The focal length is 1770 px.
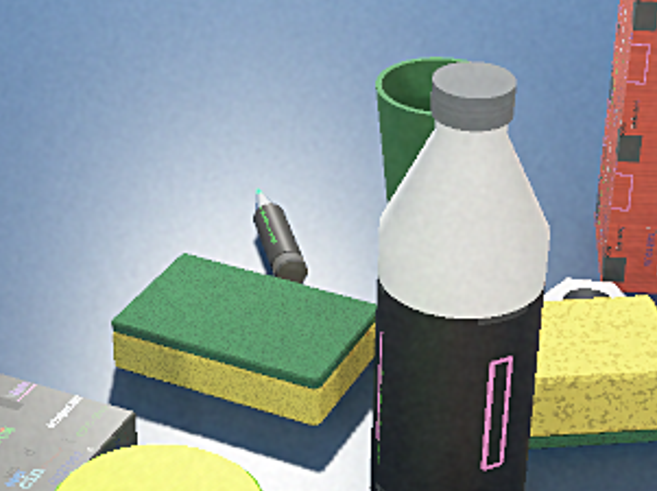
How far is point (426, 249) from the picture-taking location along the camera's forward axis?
2.108 feet

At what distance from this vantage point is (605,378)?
76.3cm

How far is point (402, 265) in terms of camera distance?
65.0cm

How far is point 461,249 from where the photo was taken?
0.639 metres
